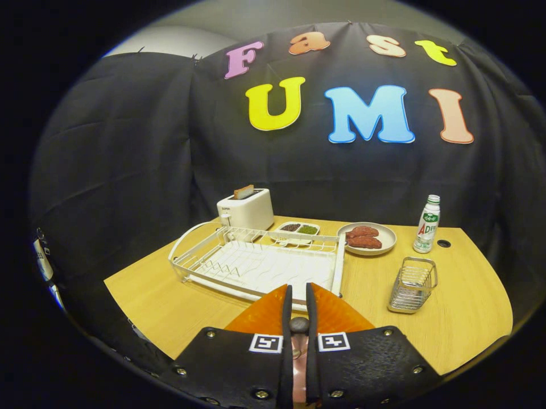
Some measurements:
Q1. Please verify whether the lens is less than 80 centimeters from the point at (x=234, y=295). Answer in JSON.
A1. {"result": true}

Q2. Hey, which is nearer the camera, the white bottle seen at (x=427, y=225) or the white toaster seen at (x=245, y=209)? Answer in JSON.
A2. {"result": "white bottle"}

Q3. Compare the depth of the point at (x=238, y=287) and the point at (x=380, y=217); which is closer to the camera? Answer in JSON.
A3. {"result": "point at (x=238, y=287)"}

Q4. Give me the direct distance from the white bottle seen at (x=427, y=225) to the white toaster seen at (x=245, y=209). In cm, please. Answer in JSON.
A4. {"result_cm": 56.9}

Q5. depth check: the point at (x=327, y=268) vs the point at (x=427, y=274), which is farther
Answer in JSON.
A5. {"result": "point at (x=327, y=268)"}

